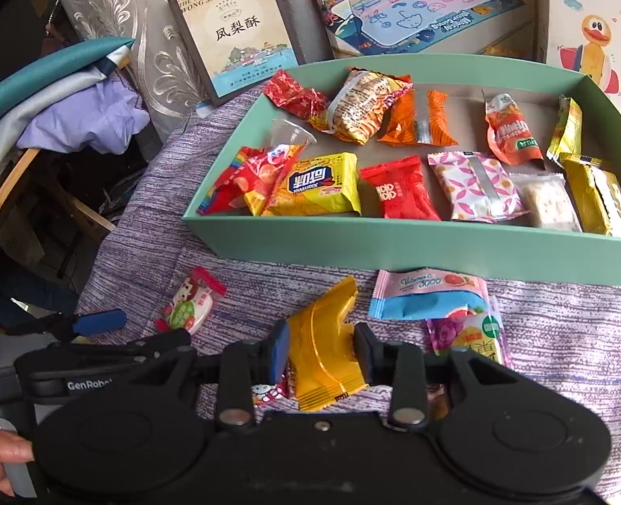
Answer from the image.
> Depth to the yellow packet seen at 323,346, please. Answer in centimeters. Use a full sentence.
Along the camera's viewing axis, the yellow packet seen at 323,346 is 13.0 cm out.
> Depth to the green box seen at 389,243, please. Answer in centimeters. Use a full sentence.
Along the camera's viewing axis, the green box seen at 389,243 is 16.5 cm out.
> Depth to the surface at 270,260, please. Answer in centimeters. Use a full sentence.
Along the camera's viewing axis, the surface at 270,260 is 22.7 cm out.
